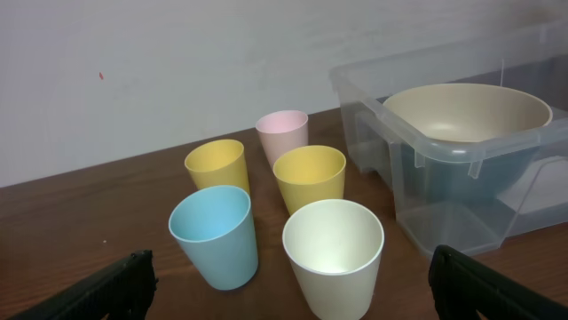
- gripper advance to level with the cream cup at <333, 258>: 5.5 inches.
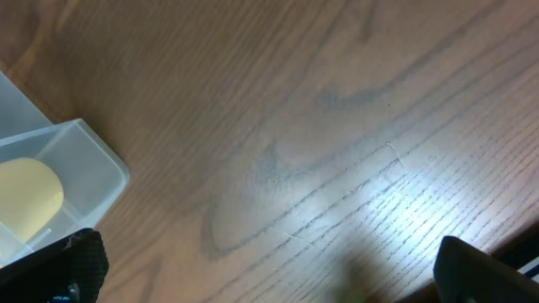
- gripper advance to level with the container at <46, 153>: 7.4 inches.
